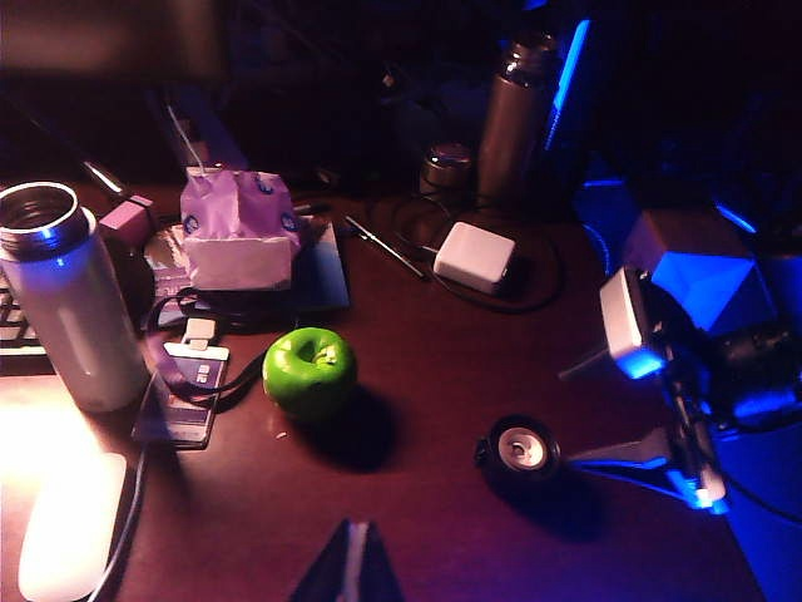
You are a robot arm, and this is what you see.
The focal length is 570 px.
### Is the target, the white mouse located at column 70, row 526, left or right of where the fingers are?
Left

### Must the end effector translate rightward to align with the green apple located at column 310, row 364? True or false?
False

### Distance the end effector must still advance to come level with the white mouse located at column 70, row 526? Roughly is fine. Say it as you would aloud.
Twenty-two centimetres

